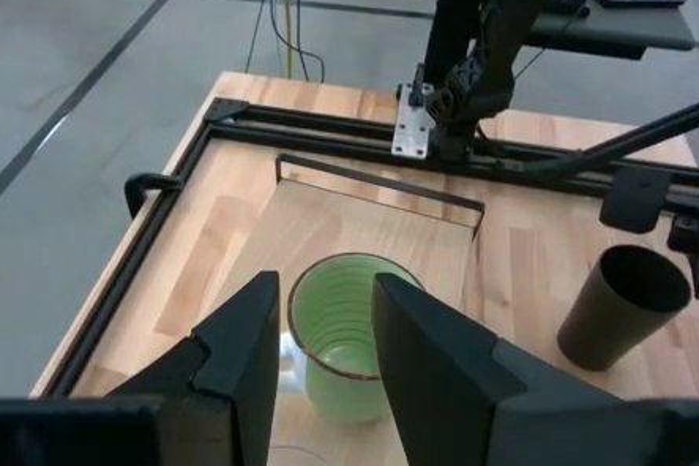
- Planning a pinch grasp: is the black cup near (x=603, y=318) narrower than the 3.6 cm finger gap?
= no
- If I'm looking through this camera, how far away is the light green mug? Measure in cm. Just the number.
= 36.6
- How far into the scene is the black cup near (x=603, y=318), counting from the camera? Measure in cm. Just the number.
= 48.2
- What's the physical length of the black cup near (x=603, y=318)? Measure in cm. Just the number.
= 14.0
